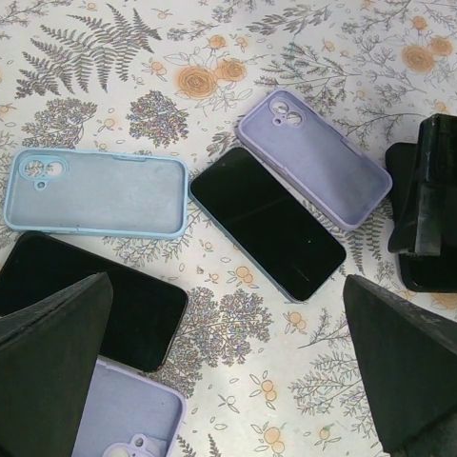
Find the distance between the lilac case at [286, 133] and the light blue case at [92, 192].
0.193m.
What's the physical length of the lilac case at [286, 133]?
0.154m.
How big is the light blue case at [92, 192] along its longest side?
0.154m.
In three-dimensional space, how far apart are the dark phone at [249, 204] and the bare black phone at [446, 273]?
0.192m.
